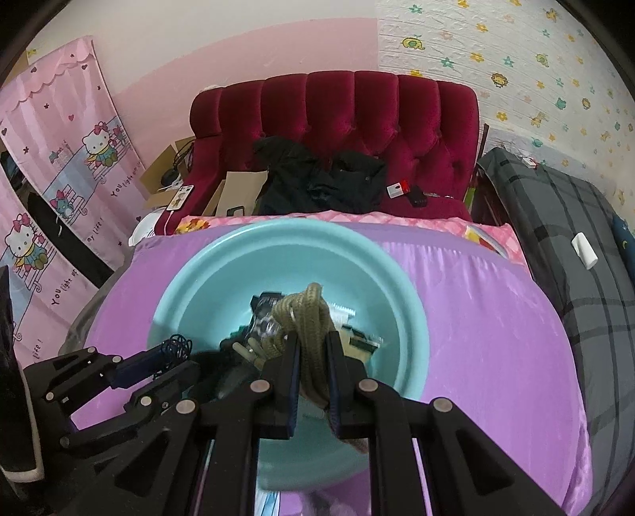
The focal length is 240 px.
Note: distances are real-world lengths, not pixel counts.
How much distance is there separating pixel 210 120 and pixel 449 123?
0.988 metres

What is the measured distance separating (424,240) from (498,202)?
89.0cm

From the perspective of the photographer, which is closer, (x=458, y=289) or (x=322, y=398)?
(x=322, y=398)

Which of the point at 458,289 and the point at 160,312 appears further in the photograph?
the point at 458,289

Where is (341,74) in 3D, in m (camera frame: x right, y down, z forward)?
(0.109, -0.775, 0.700)

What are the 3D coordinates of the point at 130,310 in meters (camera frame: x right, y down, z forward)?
(-0.312, 0.060, 0.329)

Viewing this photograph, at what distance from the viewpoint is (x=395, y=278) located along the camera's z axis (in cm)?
22.0

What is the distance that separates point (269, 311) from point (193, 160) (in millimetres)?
992

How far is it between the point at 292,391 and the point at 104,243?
1.378 metres

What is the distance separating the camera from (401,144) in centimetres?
82.0

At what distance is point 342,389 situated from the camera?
0.257ft

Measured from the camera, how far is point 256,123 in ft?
2.721

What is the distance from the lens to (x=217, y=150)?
89.5 cm

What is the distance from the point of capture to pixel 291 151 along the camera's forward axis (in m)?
0.791

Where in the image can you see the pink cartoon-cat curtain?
(60,191)

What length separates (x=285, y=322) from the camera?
13.0 centimetres

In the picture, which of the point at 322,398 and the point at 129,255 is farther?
the point at 129,255

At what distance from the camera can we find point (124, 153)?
0.948m
